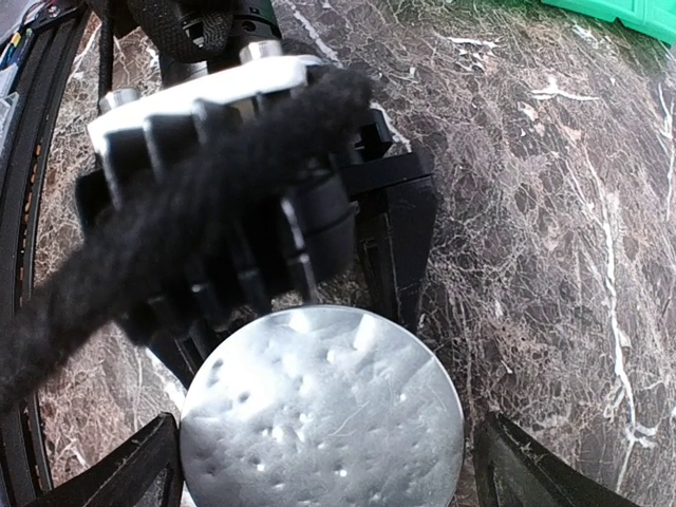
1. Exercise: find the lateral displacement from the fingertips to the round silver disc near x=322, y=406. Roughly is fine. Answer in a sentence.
The horizontal offset in the image from the tool tip to the round silver disc near x=322, y=406 is 2 mm to the left.
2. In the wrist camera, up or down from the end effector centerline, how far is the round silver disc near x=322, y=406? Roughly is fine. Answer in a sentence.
To bring the jaws onto the round silver disc near x=322, y=406 vertically in the wrist view, the gripper should travel 11 mm up.
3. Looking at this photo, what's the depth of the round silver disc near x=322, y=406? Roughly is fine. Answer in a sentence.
The z-distance from the camera to the round silver disc near x=322, y=406 is 91 mm.
